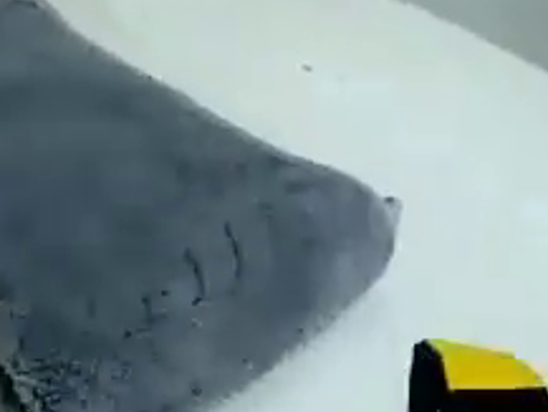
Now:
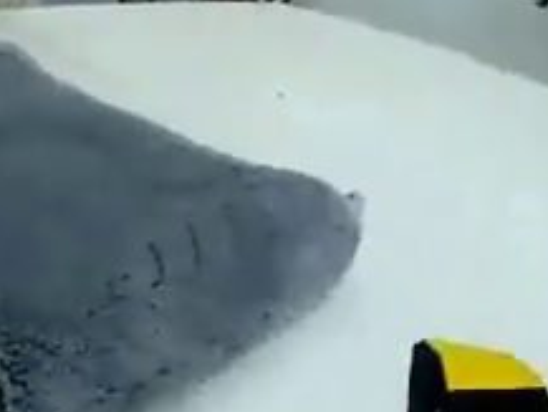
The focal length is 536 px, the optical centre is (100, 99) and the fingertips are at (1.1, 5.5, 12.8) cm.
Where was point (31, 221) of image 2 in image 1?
[54, 205]
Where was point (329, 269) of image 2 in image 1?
[361, 278]
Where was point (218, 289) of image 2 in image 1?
[255, 302]
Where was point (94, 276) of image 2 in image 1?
[128, 286]
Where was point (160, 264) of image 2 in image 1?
[199, 276]
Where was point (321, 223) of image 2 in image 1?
[361, 232]
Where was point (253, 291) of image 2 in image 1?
[288, 302]
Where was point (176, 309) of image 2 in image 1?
[215, 328]
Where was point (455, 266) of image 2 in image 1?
[477, 275]
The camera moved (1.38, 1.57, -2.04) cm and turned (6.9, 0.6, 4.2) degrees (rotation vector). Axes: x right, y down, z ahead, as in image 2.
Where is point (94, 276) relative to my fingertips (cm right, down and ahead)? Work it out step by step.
Same point in image 1: (128, 286)
Lens distortion: small
With the camera's turn undone = (128, 286) rotated by (-6.9, -0.6, -4.2) degrees = (140, 359)
Disparity in y = 359 - 276 = 83 px
Pixels from centre = 359 - 99 = 260 px
Depth = (focal length * move down - pixels from centre * move ahead) / disparity = (536 * 1.57 - 260 * (-2.04)) / 83 = (841.52 - (-530.4)) / 83 = 1371.92 / 83 = 16.5 cm
Right of the camera: about -0.2 cm
Down from the camera: about 5.7 cm
From the fingertips = (right, down, depth) - fingertips = (-0.2, 5.7, 16.5) - (1.1, 5.5, 12.8) = (-1.3, 0.2, 3.7) cm
Is that point where the fingertips would close? no
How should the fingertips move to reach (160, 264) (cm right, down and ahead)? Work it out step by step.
Same point in image 1: (199, 276)
Lens distortion: small
With the camera's turn undone = (199, 276) rotated by (-6.9, -0.6, -4.2) degrees = (214, 342)
Disparity in y = 342 - 264 = 78 px
Pixels from centre = 342 - 99 = 243 px
Depth = (focal length * move down - pixels from centre * move ahead) / disparity = (536 * 1.57 - 243 * (-2.04)) / 78 = (841.52 - (-495.72)) / 78 = 1337.24 / 78 = 17.1 cm
Right of the camera: about 2.0 cm
Down from the camera: about 5.5 cm
From the fingertips = (right, down, depth) - fingertips = (2.0, 5.5, 17.1) - (1.1, 5.5, 12.8) = (0.9, 0.0, 4.3) cm
Is that point where the fingertips would close? no
